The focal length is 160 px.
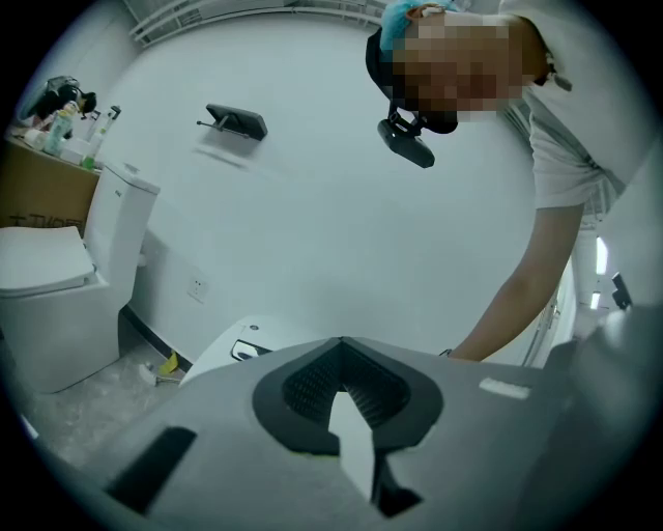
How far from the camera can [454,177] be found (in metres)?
0.59

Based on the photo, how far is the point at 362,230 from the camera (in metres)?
0.54

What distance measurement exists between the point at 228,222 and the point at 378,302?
0.62 metres

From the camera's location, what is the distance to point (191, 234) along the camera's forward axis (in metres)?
0.47

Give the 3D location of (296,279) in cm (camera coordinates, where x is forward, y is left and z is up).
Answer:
(52.2, 13.6, -6.3)

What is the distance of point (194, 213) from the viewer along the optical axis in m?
0.46

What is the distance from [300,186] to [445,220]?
60.7cm

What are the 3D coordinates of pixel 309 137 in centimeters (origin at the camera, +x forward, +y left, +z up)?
(50.4, 10.5, 47.3)

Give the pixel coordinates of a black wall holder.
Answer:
(236,121)

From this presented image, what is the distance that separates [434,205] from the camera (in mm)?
577

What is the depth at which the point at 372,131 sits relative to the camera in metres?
0.53

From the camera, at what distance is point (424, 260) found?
0.58 metres

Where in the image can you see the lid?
[47, 259]

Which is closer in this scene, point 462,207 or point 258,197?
point 258,197

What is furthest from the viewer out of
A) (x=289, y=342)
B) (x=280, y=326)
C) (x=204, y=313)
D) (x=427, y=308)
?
(x=427, y=308)

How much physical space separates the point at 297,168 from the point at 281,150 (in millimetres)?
103

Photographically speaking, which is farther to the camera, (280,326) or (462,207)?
(462,207)

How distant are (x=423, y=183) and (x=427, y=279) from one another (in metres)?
0.40

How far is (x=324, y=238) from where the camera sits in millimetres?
528
